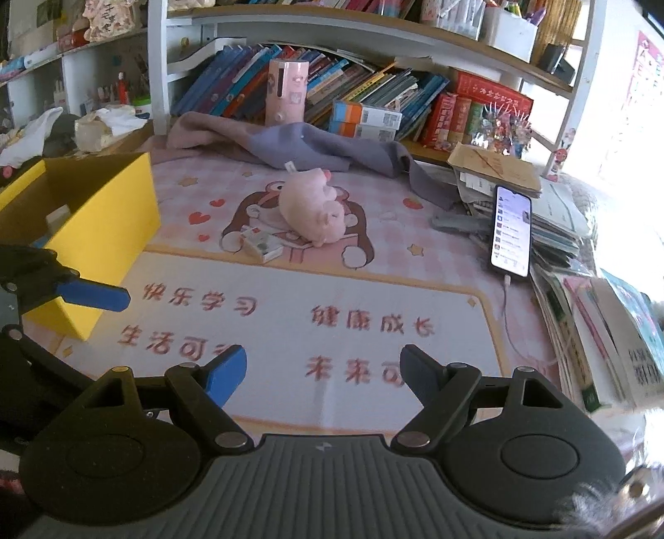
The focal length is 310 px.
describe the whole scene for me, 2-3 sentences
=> A desk is covered with a pink checked mat that has a cartoon character and red Chinese writing on it, and a pink pig toy sits near the middle. A yellow open box is on the left, while a lit phone on a cable leans against stacks of papers and books on the right. Shelves full of books run along the back, and black gripper parts with blue pads fill the bottom and left edge.
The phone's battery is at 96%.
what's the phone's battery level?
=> 96%
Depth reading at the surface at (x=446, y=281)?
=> About 39.0 centimetres
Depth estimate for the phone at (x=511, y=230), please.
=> About 41.7 centimetres
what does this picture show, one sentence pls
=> A gripper's view of a cluttered study desk with a pink patterned mat, a pig toy, a yellow box, a phone and a shelf of books behind.
